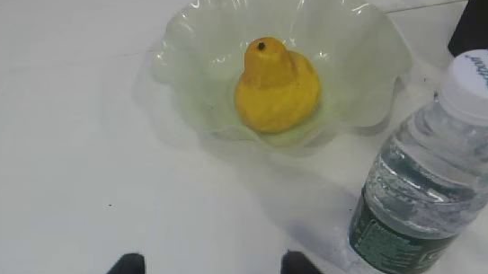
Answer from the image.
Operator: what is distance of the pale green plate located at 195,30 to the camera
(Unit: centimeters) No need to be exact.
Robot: 44
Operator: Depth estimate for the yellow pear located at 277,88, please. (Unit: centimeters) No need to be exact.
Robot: 36
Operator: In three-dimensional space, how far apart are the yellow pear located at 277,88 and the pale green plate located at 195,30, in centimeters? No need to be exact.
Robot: 13
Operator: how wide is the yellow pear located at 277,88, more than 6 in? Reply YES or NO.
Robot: NO.
